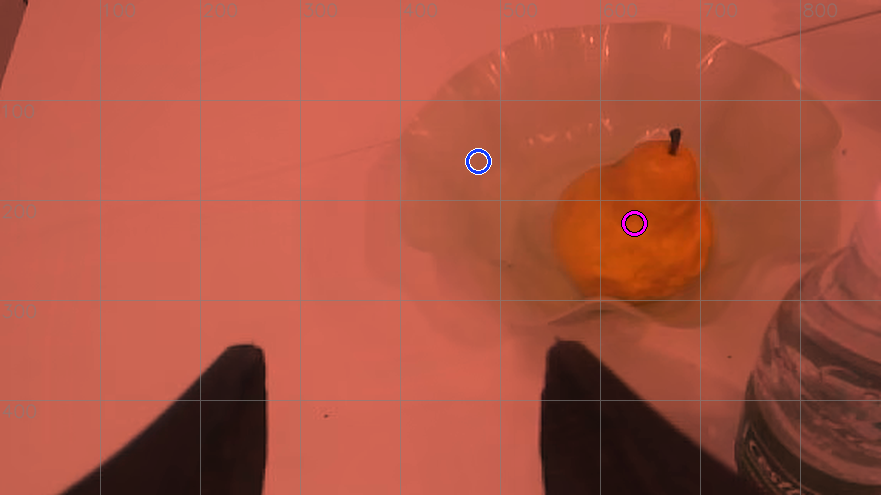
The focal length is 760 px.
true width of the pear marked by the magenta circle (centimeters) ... 7.2
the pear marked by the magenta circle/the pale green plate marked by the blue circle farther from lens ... pale green plate
